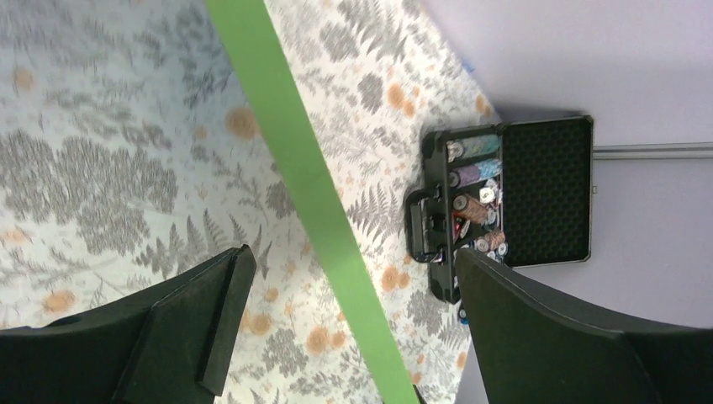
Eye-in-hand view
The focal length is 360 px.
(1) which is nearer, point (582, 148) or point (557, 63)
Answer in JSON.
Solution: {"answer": "point (557, 63)"}
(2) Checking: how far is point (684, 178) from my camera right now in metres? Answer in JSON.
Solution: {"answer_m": 0.772}
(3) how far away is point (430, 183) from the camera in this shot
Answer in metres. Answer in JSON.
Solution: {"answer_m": 0.668}
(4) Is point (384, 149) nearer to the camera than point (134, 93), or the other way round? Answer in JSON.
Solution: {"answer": "point (134, 93)"}
